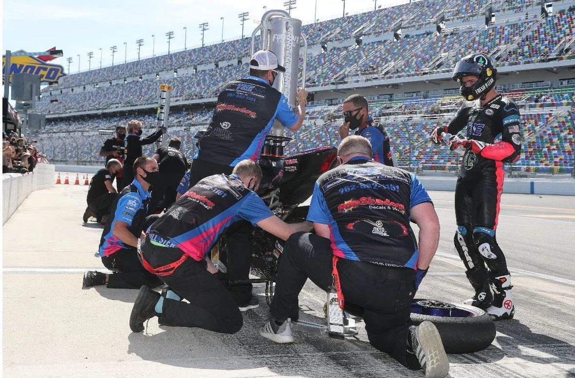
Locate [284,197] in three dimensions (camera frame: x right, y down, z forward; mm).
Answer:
(-25, 60, 3908)

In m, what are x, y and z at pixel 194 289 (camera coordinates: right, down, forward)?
(-0.58, 0.62, 3.38)

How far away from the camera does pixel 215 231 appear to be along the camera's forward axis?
3385mm

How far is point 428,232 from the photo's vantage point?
9.97ft

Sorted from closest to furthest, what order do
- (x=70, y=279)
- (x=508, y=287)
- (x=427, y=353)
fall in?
(x=427, y=353) < (x=508, y=287) < (x=70, y=279)

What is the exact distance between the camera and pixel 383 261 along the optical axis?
9.37 ft

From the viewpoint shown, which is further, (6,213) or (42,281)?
(6,213)

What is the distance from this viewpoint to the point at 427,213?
10.0ft

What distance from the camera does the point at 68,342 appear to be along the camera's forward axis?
9.95 ft

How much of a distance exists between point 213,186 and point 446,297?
2263 millimetres

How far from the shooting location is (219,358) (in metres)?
2.88

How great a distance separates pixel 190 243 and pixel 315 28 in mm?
49513

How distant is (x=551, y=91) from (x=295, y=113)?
94.9ft

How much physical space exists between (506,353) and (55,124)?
264 ft

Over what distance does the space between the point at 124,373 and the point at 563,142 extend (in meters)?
24.2

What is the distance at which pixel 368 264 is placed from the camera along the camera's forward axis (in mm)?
2852

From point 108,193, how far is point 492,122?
694 cm

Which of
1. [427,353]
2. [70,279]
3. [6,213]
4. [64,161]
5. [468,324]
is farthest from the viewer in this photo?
[64,161]

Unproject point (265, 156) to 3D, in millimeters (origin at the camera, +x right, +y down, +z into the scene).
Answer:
(-168, -246, 4160)

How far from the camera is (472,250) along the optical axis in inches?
163

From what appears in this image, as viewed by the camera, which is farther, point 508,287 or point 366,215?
point 508,287

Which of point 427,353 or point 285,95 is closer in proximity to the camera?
point 427,353

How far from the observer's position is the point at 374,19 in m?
45.6
